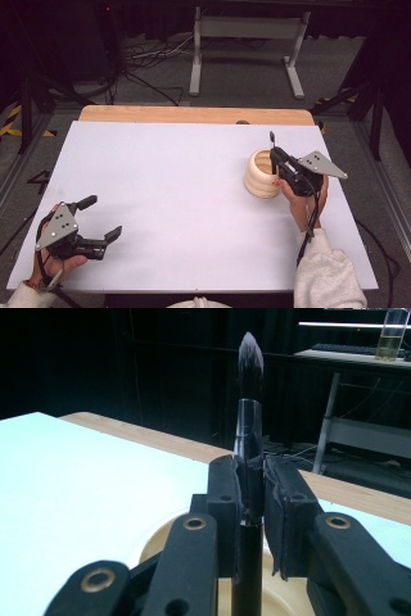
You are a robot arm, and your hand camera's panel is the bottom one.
Query: Next: depth of the point at <176, 366> minus depth of the point at <41, 366>.
Result: Approximately 0.30m.
Query: How far back from the lens is the black brush @ <249, 417>?
Result: Approximately 0.11m.
Query: Work out how far the point at <334, 468> is from the camera's viewpoint.
Result: Approximately 1.74m.
Query: Please report the distance between the lens and the point at <404, 413>.
Result: Approximately 1.39m.
Query: From the camera, how far is the point at <80, 399>?
Result: Approximately 1.37m.
Query: Can you measure the point at <41, 366> to the black brush @ <249, 417>?
Result: Approximately 1.34m.
Query: Which is at less depth: the point at <103, 384> or the point at <43, 365>?
Result: The point at <43, 365>.
